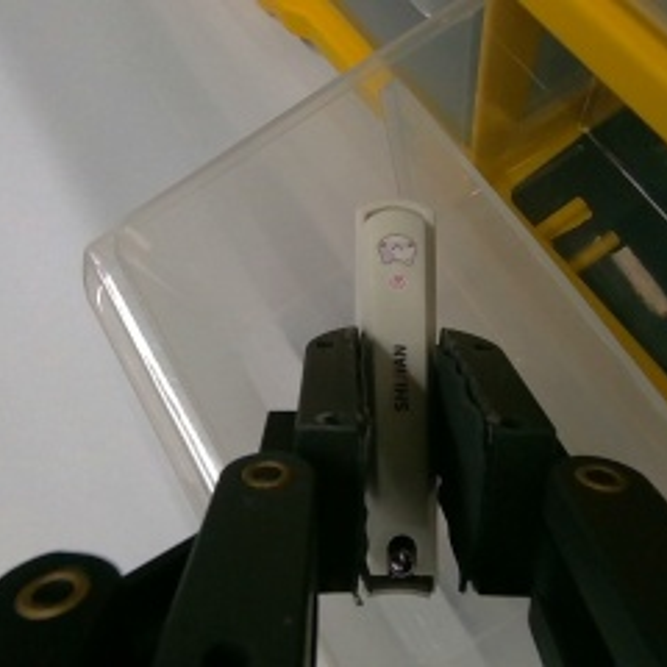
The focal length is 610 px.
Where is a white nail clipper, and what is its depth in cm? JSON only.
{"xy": [393, 223], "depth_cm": 9.5}
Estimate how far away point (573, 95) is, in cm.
18.0
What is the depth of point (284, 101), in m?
0.252
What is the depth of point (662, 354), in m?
0.177
